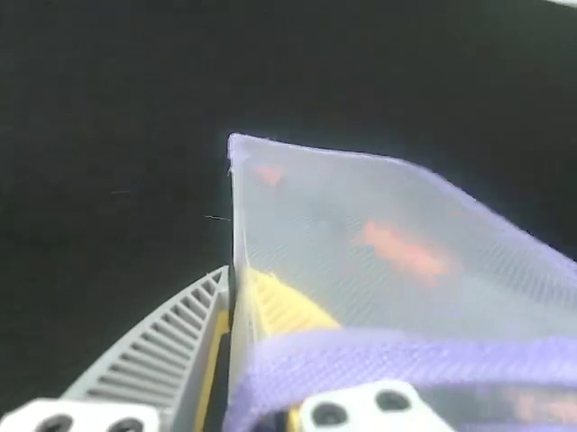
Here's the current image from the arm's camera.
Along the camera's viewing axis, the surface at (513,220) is 30.1 centimeters out.
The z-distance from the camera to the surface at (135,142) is 27.4 centimeters.
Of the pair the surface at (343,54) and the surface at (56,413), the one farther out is the surface at (343,54).
